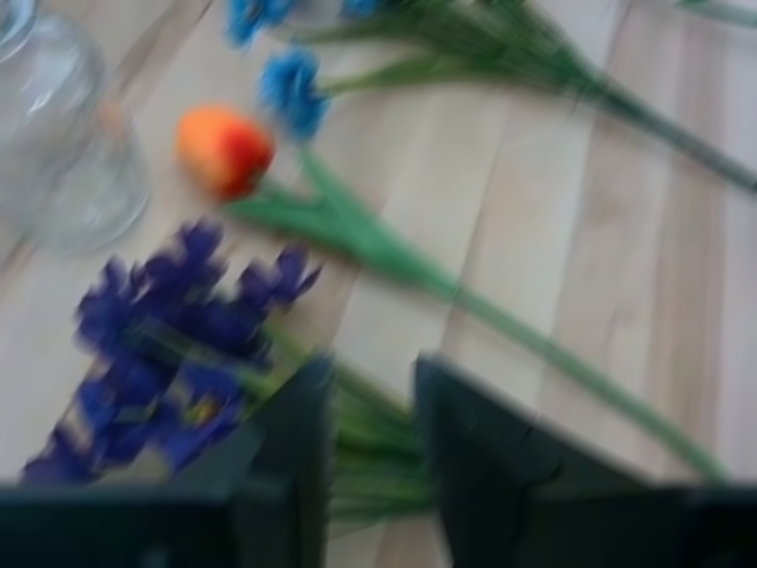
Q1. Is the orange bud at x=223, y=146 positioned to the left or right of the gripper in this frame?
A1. left

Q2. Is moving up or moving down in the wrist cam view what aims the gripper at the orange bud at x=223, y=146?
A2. up

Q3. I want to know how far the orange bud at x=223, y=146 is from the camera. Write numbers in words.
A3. twenty-two centimetres

